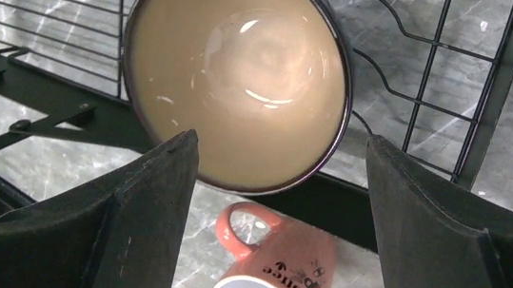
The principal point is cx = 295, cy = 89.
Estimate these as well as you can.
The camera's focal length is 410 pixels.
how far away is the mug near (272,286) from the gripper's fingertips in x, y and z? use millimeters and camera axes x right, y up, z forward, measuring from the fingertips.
(-7, -94, 86)

